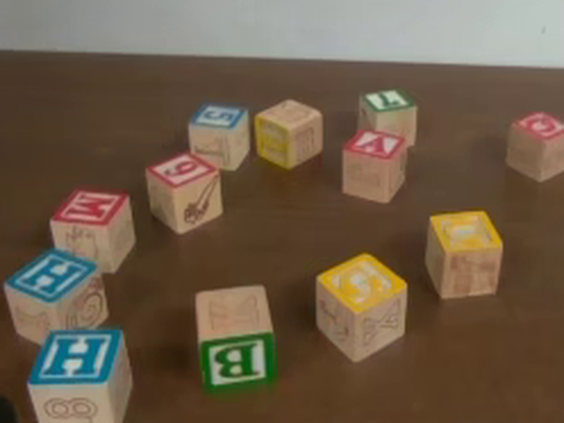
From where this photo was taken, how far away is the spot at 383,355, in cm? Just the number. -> 33.8
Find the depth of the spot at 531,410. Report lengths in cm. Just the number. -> 30.7
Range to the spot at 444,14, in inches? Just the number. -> 23.2
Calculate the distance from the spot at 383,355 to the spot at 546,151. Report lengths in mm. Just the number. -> 189
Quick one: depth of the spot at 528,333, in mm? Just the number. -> 344
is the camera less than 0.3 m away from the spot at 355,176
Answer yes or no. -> no
